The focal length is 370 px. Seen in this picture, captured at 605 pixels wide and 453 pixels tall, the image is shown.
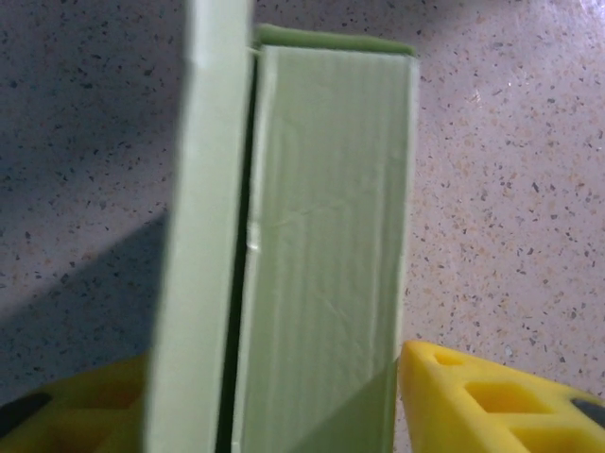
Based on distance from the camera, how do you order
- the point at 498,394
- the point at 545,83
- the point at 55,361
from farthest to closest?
the point at 545,83 > the point at 55,361 > the point at 498,394

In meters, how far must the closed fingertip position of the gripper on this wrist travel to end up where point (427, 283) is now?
0.112

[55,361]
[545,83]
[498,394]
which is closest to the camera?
[498,394]

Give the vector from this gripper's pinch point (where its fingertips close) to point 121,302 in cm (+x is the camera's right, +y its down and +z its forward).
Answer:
(-9.0, 0.3, 8.6)

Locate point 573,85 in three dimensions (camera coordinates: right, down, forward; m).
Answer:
(0.146, -0.076, 0.197)

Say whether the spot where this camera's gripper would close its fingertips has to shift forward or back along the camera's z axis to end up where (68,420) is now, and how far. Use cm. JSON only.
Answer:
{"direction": "back", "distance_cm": 3.6}

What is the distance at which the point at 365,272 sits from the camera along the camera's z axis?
0.283 ft

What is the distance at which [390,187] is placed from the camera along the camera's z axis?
8.8 centimetres

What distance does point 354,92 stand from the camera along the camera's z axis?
0.289 feet

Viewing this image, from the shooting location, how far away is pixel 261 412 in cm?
8.2

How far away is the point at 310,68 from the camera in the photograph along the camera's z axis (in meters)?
0.088

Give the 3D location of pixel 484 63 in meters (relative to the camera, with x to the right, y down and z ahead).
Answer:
(0.098, -0.087, 0.196)

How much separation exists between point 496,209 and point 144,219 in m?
0.180

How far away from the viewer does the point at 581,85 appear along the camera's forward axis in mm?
197

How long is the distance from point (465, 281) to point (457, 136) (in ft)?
0.249

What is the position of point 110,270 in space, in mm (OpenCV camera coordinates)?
(-95, 22, 180)

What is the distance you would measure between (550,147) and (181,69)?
19.9cm

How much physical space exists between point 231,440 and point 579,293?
192 mm

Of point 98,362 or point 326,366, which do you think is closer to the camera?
point 326,366

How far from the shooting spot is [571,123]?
0.640 ft

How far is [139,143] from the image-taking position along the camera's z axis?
186 millimetres

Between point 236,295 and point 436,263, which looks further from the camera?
point 436,263

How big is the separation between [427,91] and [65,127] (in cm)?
18.8

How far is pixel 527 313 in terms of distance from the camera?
0.186 metres

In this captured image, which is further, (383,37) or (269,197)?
(383,37)

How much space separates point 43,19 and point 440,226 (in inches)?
9.14

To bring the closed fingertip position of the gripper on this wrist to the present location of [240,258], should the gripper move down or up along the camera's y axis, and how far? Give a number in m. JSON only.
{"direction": "up", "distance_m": 0.027}
